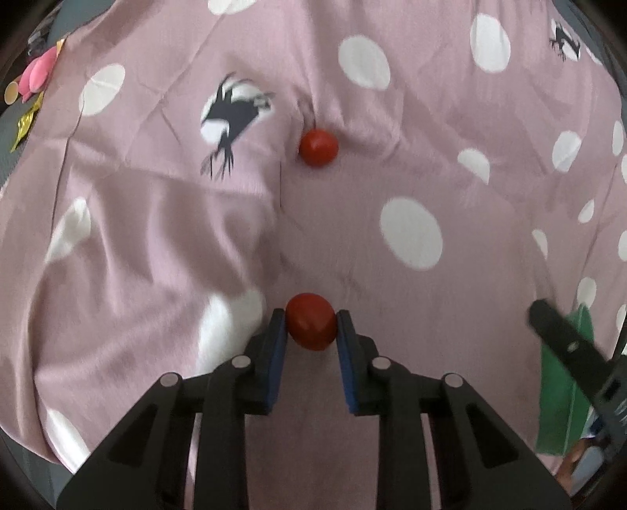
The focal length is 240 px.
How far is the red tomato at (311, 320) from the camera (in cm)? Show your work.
Actual span ≈ 2.8 cm
Edges: (311, 293), (311, 350)
Span in the image = 350 − 293 = 57 px
Depth = focal length × actual span / span in the image = 240 × 2.8 / 57 = 11.8 cm
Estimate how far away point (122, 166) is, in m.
0.15
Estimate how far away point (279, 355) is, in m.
0.09
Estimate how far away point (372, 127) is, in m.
0.19
